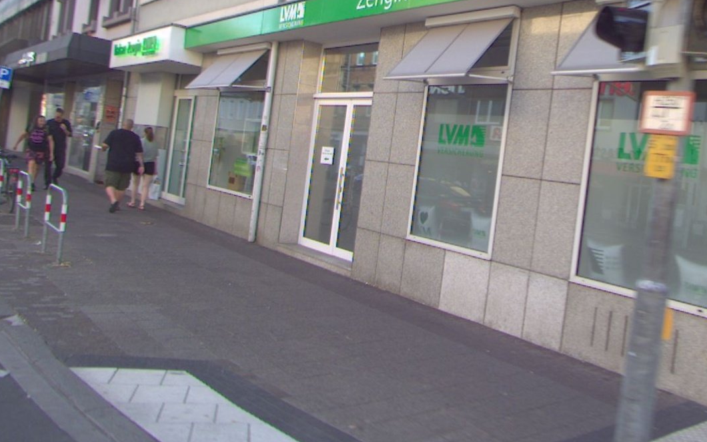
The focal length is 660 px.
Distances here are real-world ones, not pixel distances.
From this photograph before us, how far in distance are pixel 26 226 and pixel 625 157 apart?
9.53 meters

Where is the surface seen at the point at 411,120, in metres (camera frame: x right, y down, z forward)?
(0.72, -1.19, 8.08)

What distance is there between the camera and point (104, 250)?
9857mm

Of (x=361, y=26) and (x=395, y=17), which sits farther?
(x=361, y=26)

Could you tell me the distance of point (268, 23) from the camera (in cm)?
1063

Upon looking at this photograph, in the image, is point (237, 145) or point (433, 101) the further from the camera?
point (237, 145)

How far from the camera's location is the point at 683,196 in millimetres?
2944

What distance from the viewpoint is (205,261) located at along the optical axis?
9469 mm

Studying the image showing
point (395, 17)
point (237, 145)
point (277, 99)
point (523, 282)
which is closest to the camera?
point (523, 282)

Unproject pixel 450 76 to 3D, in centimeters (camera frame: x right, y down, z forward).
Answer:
(98, -141, 656)

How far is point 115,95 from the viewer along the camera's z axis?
67.4ft

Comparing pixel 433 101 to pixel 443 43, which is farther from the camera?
pixel 433 101

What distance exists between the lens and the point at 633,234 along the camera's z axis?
18.3 ft

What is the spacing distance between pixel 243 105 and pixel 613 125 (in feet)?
29.7

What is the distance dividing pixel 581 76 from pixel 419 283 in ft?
11.1

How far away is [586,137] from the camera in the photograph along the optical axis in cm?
584

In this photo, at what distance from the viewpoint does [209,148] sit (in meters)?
13.5

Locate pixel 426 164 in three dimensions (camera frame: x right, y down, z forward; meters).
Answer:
(0.89, -0.66, 7.98)

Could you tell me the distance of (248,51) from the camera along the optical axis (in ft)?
39.3

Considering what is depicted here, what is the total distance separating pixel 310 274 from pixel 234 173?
5.06m

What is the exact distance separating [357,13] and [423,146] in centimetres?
200

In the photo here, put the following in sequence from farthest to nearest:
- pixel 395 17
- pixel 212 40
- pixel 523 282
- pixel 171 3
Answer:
pixel 171 3
pixel 212 40
pixel 395 17
pixel 523 282

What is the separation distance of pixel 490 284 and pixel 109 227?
25.3ft
